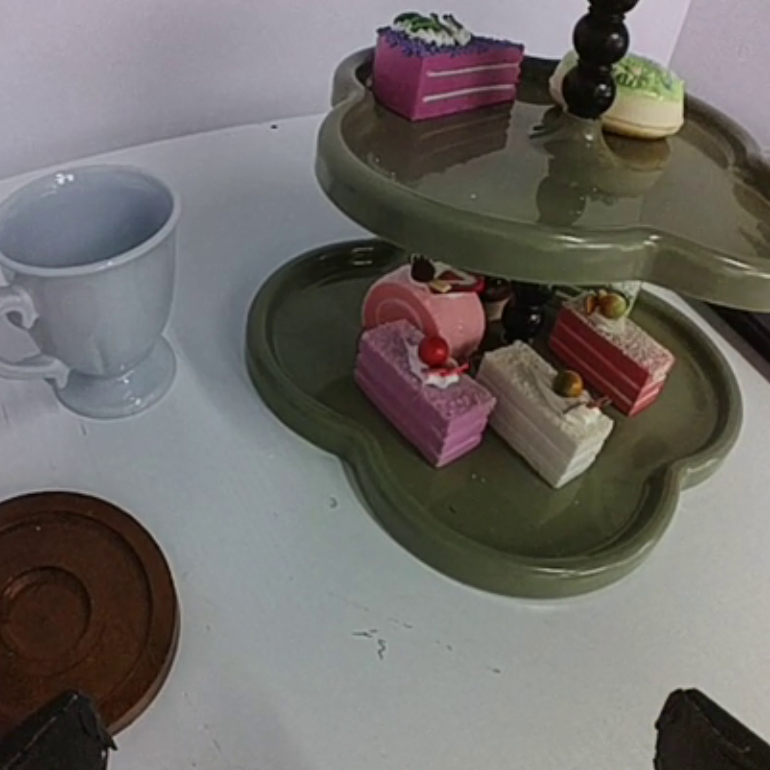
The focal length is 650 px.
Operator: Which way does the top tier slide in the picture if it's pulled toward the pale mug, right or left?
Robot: Left.
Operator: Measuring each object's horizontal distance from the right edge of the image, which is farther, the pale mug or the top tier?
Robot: The pale mug.
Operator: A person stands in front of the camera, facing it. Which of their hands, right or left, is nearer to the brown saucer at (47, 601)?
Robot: Right.
